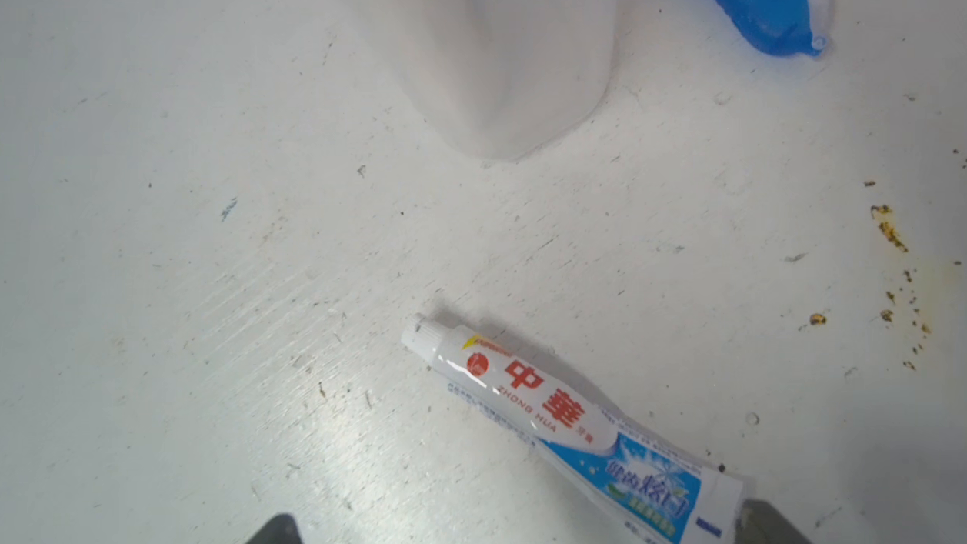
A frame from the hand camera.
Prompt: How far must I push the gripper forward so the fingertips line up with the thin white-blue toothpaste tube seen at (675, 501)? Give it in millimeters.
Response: 37

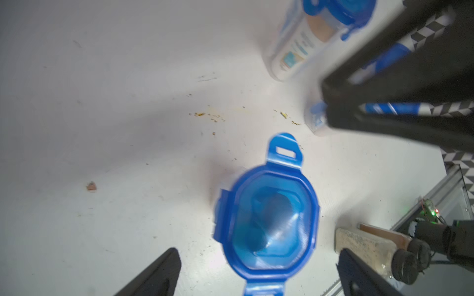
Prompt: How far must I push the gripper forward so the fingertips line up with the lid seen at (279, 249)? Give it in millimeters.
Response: 24

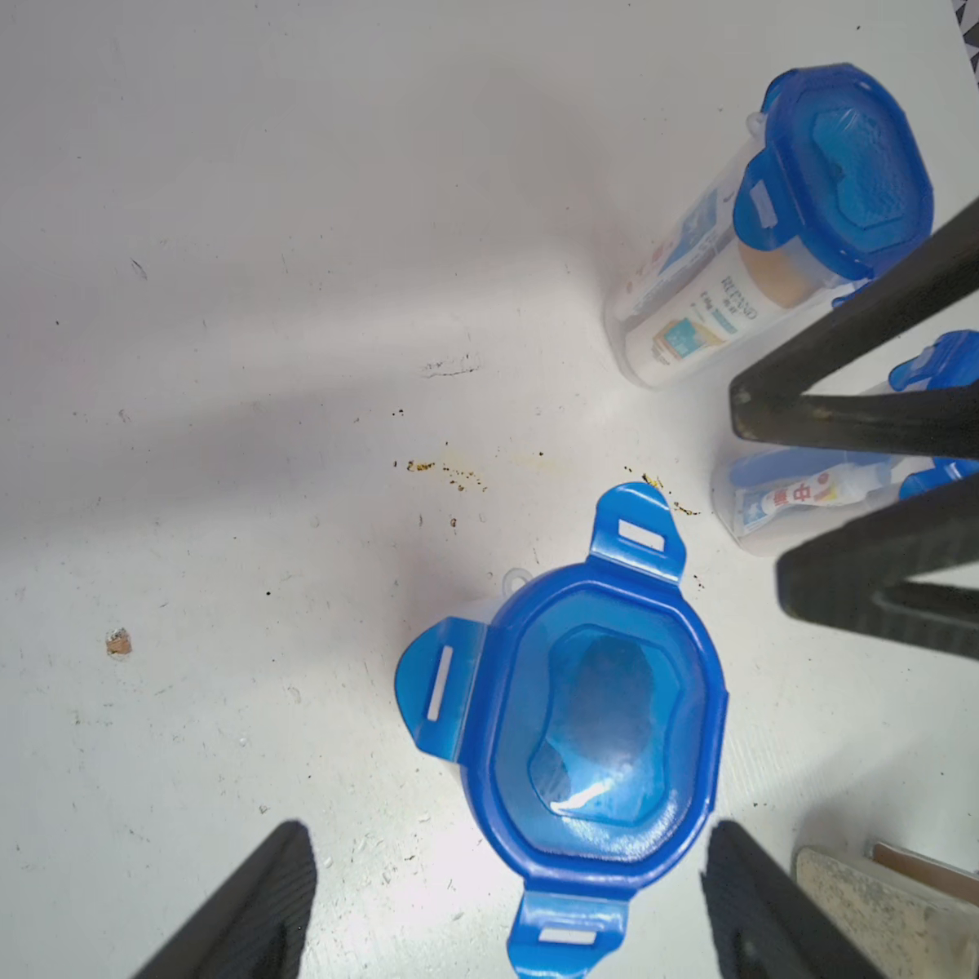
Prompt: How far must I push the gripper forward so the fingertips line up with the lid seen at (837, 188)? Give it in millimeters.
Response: 191

